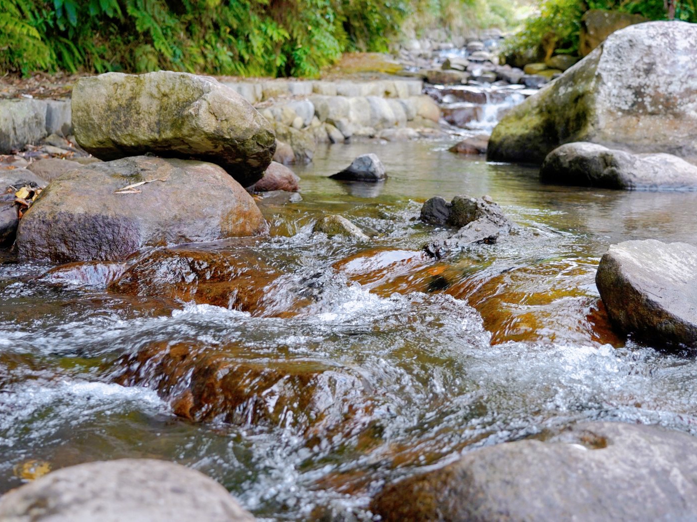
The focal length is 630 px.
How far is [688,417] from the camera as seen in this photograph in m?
2.38

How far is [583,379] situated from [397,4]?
19.3m

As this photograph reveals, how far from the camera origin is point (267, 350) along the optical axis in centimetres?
295

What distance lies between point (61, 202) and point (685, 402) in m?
3.93

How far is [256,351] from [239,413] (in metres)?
0.49

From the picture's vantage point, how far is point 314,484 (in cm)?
204

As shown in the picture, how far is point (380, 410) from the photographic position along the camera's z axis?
245cm

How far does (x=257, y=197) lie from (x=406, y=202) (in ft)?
4.88

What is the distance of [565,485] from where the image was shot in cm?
169

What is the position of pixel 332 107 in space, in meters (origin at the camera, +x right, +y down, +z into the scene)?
(-0.34, -3.17, 13.03)

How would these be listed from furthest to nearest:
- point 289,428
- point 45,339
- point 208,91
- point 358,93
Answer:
point 358,93
point 208,91
point 45,339
point 289,428

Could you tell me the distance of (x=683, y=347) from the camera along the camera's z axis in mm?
2971

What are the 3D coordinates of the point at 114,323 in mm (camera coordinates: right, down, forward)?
(-1225, 329, 3341)

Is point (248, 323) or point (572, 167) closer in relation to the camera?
point (248, 323)

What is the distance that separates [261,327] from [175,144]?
2335 mm

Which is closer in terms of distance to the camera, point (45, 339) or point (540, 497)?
point (540, 497)

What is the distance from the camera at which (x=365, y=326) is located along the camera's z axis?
10.9 ft

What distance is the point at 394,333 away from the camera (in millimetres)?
3222

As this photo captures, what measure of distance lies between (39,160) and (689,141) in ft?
26.4

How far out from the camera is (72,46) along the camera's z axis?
9.86 m

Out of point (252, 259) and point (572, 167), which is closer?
point (252, 259)

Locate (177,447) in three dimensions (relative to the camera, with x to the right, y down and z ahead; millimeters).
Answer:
(-603, 659, 2241)

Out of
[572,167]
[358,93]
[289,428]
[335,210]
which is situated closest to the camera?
[289,428]
